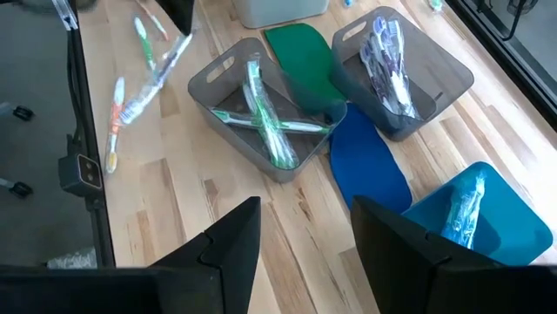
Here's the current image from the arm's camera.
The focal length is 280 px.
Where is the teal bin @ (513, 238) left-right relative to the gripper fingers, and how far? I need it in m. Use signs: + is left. -0.306
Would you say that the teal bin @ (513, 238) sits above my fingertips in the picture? no
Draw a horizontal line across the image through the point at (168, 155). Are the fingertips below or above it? below
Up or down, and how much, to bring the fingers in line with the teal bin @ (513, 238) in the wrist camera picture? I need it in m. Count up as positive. -0.186
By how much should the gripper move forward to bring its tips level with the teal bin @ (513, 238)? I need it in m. 0.227
